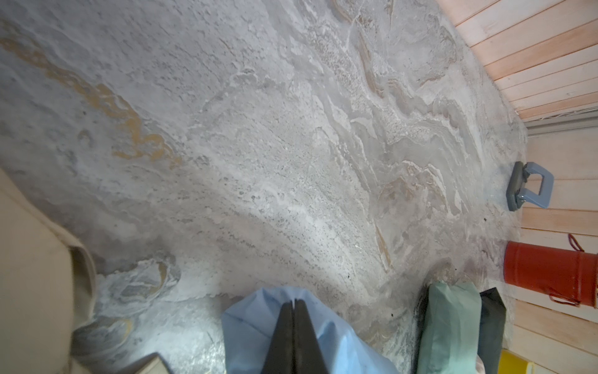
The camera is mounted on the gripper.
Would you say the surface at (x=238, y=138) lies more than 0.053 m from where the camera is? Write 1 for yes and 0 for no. 1
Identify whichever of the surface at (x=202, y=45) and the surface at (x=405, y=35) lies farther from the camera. Comparing how far the surface at (x=202, y=45) and the surface at (x=405, y=35) are from the camera, the farther is the surface at (x=405, y=35).
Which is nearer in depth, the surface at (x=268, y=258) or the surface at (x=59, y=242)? Between the surface at (x=268, y=258) and the surface at (x=59, y=242), the one that comes first in depth is the surface at (x=59, y=242).
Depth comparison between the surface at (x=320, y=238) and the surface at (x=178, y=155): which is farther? Of the surface at (x=320, y=238) and the surface at (x=178, y=155), the camera is farther from the surface at (x=320, y=238).
